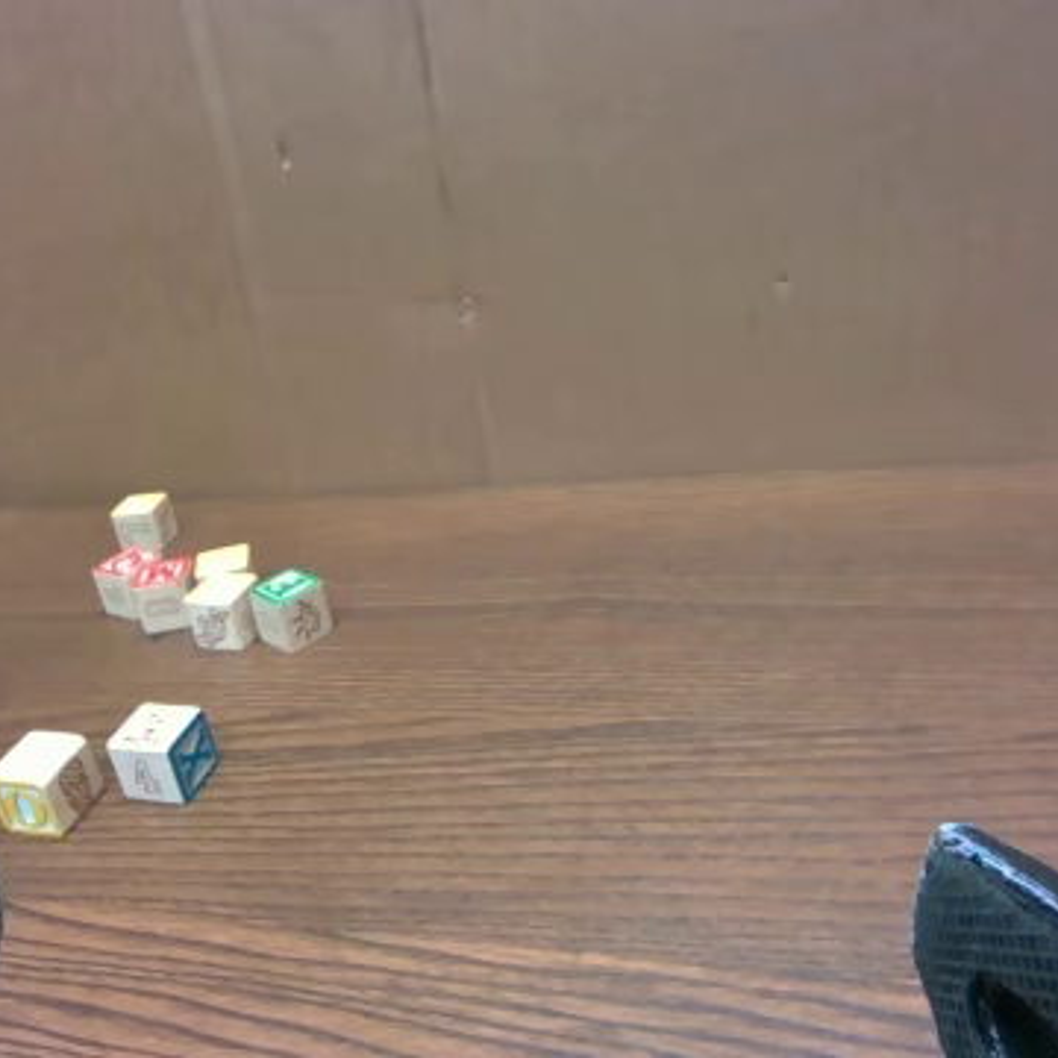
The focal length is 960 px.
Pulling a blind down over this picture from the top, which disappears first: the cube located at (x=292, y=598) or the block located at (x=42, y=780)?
The cube
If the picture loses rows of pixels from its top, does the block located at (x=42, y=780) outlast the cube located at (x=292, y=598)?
Yes
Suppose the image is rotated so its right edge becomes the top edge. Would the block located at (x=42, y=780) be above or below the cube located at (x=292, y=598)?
Below
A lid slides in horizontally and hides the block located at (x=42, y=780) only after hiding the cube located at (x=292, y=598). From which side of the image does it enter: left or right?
Right
